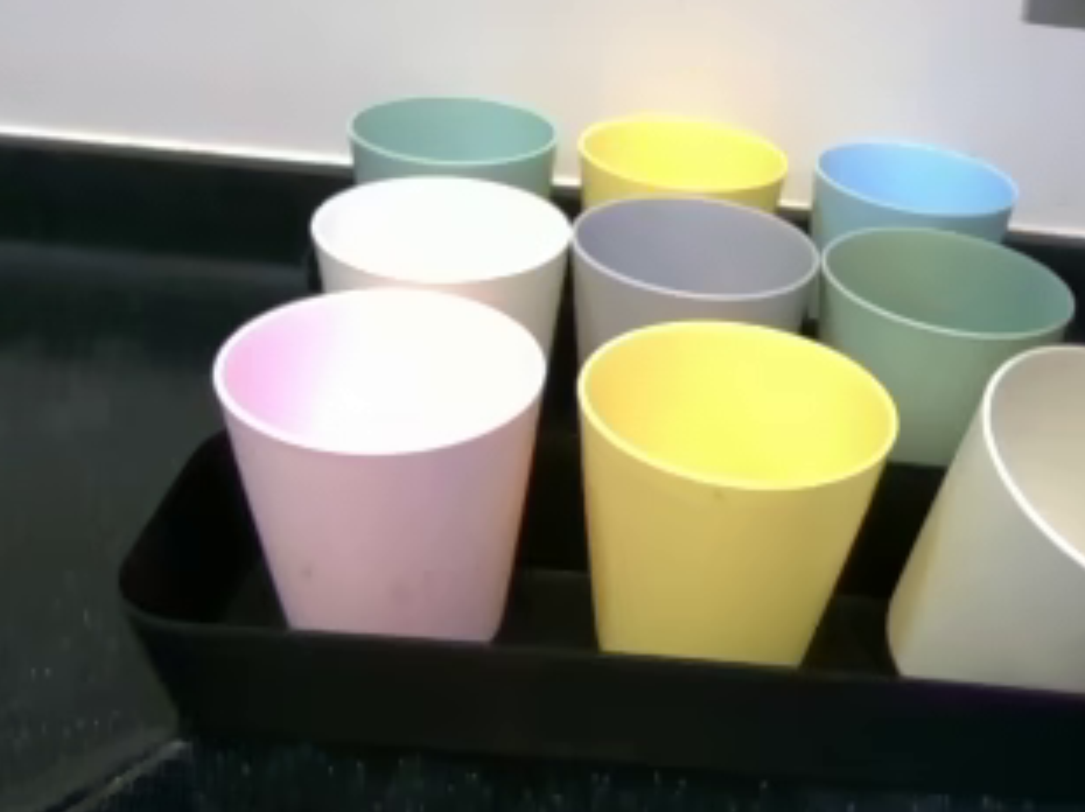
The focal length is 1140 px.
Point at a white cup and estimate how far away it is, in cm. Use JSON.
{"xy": [439, 239], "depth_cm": 35.8}
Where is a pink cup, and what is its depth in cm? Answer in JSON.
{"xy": [383, 456], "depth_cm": 23.9}
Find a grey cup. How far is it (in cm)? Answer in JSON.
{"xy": [691, 260], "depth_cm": 37.2}
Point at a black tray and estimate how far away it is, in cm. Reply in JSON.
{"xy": [635, 712], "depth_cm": 27.3}
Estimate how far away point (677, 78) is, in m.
0.512
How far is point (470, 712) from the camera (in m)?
0.274
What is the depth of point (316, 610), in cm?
27.5
